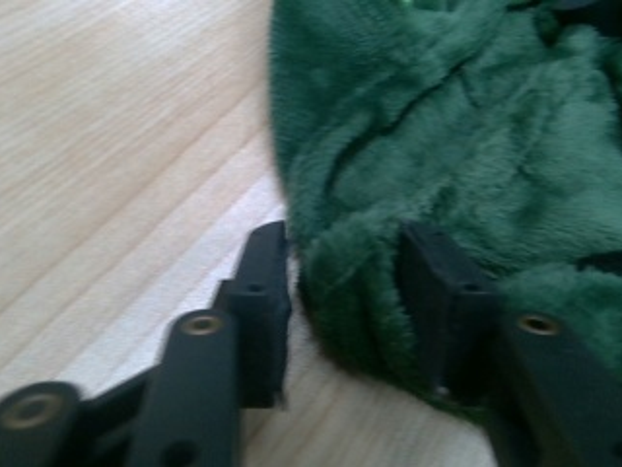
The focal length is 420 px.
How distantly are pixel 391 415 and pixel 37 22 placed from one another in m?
0.156

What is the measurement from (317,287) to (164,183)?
56 millimetres

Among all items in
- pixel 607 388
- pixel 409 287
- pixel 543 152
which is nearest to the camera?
pixel 607 388

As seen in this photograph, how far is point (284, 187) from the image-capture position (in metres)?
0.108

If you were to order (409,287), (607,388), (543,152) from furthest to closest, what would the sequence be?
(543,152) → (409,287) → (607,388)

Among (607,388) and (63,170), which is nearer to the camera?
(607,388)

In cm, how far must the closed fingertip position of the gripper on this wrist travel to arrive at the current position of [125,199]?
6.0

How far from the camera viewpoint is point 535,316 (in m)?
0.072

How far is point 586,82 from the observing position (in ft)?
0.405

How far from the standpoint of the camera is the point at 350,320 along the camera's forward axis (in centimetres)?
9.0

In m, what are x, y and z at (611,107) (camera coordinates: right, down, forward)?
(0.086, -0.036, 0.123)

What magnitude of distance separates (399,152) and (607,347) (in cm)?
6.2

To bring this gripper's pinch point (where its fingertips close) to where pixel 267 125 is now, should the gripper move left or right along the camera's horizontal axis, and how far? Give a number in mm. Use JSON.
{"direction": "left", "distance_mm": 20}

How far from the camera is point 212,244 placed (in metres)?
0.113

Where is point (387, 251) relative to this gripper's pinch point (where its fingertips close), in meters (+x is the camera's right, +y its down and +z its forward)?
(0.010, -0.004, -0.022)

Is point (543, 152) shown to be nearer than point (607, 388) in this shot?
No

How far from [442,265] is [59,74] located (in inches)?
4.81

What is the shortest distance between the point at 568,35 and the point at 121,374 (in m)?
0.157

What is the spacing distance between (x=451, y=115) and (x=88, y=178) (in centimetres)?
10.2

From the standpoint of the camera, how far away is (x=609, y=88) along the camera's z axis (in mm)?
126

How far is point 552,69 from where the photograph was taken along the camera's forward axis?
0.406ft

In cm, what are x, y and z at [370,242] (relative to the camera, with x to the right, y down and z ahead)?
(1.3, 0.2, 9.1)

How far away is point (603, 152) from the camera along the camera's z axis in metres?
0.112

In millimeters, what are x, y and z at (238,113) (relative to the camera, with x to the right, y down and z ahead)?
(-22, -36, 128)

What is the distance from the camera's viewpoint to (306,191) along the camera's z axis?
9.9cm

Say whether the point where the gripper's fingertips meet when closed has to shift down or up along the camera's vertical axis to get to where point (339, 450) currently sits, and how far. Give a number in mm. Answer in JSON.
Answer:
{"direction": "down", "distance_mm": 44}
